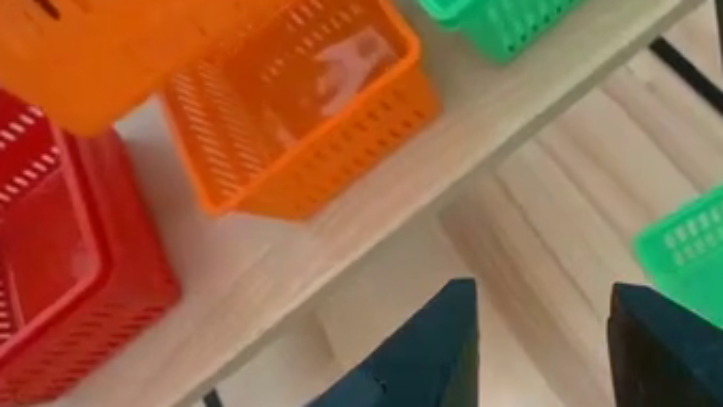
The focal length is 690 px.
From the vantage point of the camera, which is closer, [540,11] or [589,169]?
[540,11]

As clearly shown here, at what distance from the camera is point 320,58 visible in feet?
1.264

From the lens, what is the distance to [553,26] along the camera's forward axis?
317 millimetres

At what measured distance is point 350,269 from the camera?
33.4 cm

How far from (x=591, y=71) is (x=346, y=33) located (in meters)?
0.141

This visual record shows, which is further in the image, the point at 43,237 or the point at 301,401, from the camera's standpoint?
the point at 301,401

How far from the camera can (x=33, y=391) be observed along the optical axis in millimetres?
359

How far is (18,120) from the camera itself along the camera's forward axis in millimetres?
413

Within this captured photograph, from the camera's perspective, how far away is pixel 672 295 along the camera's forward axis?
37.7cm

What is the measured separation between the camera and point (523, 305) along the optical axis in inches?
16.93

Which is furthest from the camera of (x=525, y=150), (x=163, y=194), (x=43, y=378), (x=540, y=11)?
(x=525, y=150)

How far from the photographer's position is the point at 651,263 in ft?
1.176

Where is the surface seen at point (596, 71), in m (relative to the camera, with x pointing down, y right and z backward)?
(-0.060, 0.107, -0.301)

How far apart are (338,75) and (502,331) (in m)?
0.188

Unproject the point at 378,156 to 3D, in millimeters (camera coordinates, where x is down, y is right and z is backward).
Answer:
(-23, 10, -335)

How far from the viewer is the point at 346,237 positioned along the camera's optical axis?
337 millimetres

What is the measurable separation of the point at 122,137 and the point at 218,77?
78 mm

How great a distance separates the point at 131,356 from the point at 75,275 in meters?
0.060

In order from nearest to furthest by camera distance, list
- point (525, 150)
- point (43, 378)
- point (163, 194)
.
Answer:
point (43, 378) < point (163, 194) < point (525, 150)

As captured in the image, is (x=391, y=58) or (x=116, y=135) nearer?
(x=391, y=58)

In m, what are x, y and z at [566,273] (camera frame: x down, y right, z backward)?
(0.044, 0.129, -0.422)

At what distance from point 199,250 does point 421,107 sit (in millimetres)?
143

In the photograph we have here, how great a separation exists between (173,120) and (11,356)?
122 mm
